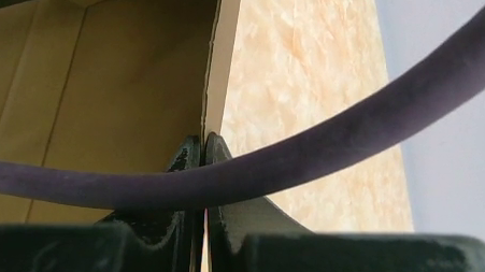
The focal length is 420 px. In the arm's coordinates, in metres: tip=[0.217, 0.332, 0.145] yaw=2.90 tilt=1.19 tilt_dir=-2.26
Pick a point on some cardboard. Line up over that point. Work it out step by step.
Cardboard: at (96, 83)
Spot straight below the gripper: (32, 141)
Error right in the image ≈ 0.014 m
Error up in the image ≈ 0.031 m
Image right, in the arm's axes = (cos(yaw), sin(yaw)) = (cos(2.90), sin(2.90)) = (-0.971, 0.239)
Image up, in the arm's axes = (-sin(yaw), cos(yaw)) = (-0.239, -0.971)
Move = error right × image right + error up × image up = 0.014 × (-0.971, 0.239) + 0.031 × (-0.239, -0.971) = (-0.021, -0.027) m
Goal = tip + move = (0.217, 0.332) + (-0.021, -0.027) = (0.196, 0.305) m
Distance to move = √((-0.021)² + (-0.027)²) = 0.034 m
Already lined up (within 0.02 m)? 0.034 ≥ 0.02, so no
